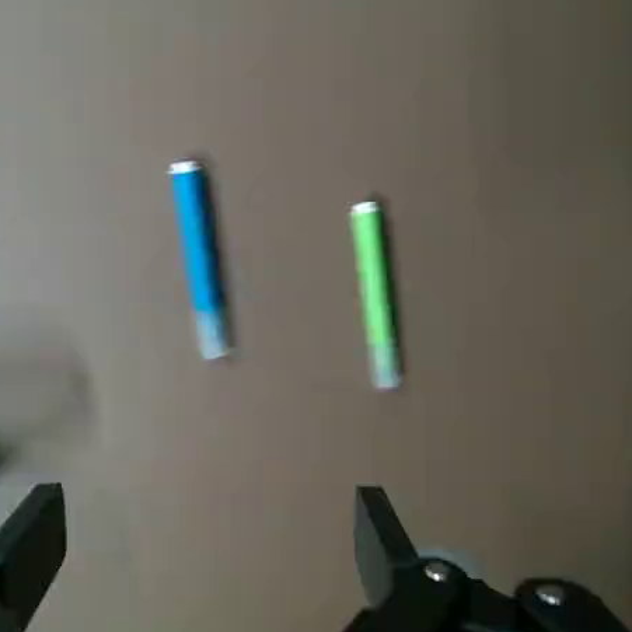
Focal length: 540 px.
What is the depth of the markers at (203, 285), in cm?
37.5
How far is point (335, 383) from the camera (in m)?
0.399
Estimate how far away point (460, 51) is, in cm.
35.3
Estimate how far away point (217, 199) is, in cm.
36.9
